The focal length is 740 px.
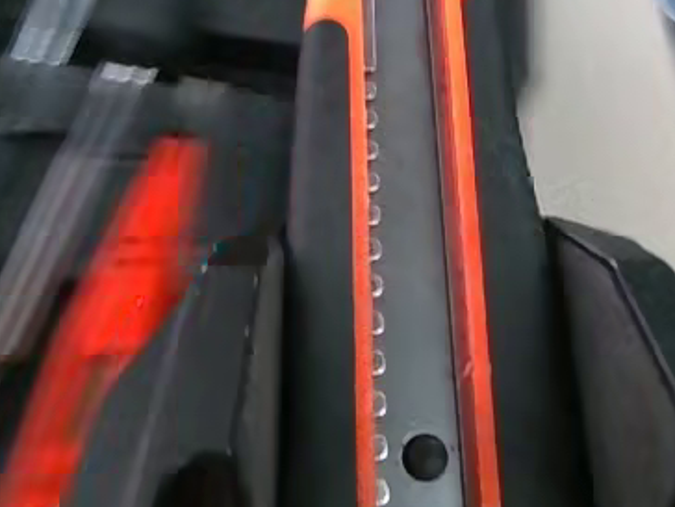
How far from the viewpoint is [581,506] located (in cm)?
7.3

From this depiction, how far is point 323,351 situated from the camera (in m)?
0.08

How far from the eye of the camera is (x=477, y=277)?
0.08 m

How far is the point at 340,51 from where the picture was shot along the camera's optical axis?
0.327ft

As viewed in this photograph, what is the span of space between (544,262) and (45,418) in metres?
0.10

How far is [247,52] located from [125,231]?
56 mm

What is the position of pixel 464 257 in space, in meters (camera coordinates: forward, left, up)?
(0.085, -0.015, 0.000)

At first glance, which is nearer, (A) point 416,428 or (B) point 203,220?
(A) point 416,428

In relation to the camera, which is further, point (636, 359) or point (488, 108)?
point (488, 108)

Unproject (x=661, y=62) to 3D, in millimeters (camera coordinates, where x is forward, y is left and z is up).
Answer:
(202, -92, 54)

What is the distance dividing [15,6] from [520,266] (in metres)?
0.15

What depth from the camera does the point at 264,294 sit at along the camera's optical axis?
7.3 centimetres

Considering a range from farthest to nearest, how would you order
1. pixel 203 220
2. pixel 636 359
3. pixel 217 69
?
pixel 217 69
pixel 203 220
pixel 636 359

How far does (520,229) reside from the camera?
3.41 inches

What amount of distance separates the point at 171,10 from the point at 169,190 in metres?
0.05

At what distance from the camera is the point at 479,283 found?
8.3cm

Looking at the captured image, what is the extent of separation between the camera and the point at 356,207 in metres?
0.09

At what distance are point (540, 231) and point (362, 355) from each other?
2.7cm

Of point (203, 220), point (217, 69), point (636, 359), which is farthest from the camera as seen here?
point (217, 69)

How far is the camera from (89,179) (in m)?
0.16

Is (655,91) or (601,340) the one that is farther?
(655,91)

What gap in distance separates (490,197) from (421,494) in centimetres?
3.5

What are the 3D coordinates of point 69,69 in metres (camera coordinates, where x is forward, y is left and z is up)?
(0.169, 0.062, 0.043)
